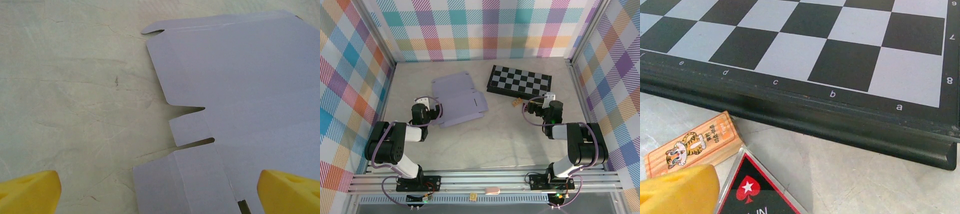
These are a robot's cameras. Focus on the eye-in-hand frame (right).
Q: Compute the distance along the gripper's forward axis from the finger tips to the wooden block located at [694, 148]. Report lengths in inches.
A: 2.4 inches
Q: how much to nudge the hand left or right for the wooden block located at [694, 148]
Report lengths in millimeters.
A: left: 98 millimeters
